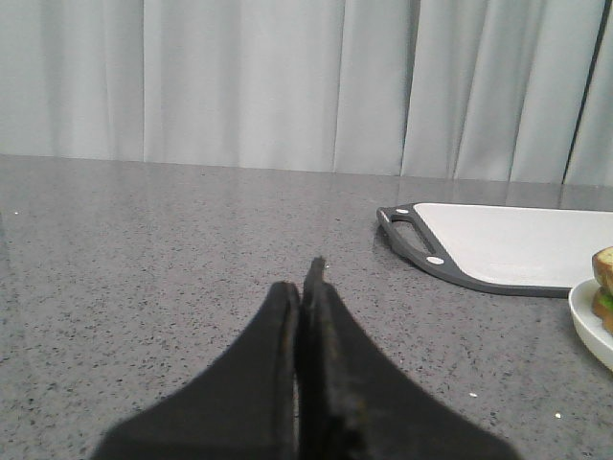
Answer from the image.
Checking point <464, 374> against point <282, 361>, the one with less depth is point <282, 361>.
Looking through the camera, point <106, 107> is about 75.1 centimetres away.
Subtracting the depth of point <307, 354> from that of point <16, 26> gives 59.8 centimetres.
